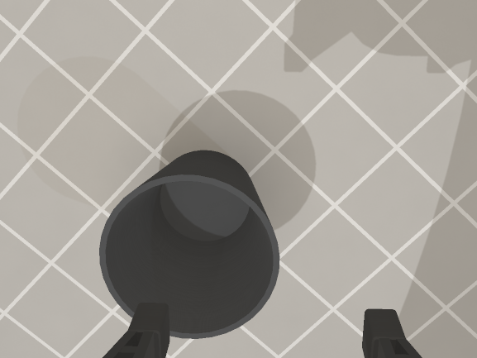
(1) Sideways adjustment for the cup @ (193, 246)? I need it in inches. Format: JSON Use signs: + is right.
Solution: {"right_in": -1.8}
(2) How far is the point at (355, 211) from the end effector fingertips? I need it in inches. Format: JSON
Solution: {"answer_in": 7.8}
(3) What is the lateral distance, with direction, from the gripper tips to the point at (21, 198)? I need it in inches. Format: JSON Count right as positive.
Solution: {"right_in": -5.9}
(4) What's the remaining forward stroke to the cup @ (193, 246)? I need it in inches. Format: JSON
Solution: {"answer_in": 6.8}
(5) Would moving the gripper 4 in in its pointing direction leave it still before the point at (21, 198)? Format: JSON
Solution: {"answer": true}
